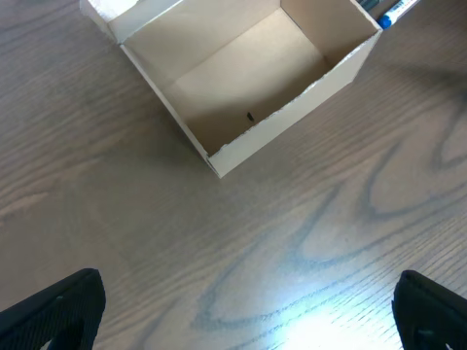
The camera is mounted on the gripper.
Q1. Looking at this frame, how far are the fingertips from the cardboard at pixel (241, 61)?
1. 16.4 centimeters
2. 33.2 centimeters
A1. 2

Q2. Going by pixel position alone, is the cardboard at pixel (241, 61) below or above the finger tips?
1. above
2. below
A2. 1

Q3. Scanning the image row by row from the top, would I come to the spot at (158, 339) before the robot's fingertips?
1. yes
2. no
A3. 2

